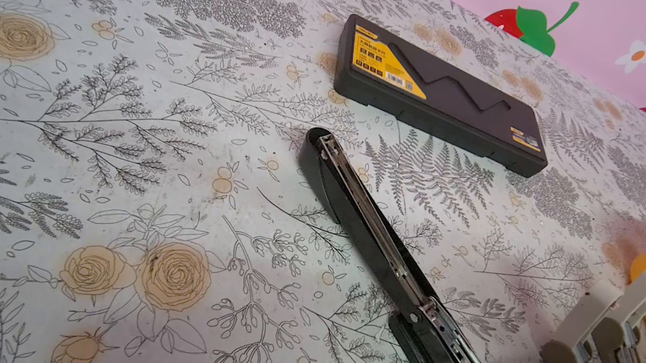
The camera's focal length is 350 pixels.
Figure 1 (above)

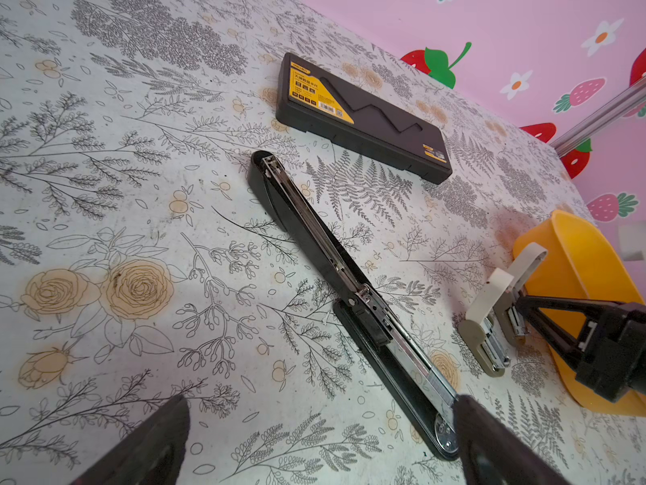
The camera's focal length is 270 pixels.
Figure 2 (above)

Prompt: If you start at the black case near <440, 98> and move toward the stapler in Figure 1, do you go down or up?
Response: down

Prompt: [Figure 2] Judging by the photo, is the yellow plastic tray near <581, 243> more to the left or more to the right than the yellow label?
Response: right

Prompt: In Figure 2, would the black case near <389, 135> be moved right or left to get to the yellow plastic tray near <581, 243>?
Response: right

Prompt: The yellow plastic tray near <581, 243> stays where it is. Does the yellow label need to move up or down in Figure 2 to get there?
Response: down

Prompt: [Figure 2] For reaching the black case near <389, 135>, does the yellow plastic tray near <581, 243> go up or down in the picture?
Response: up

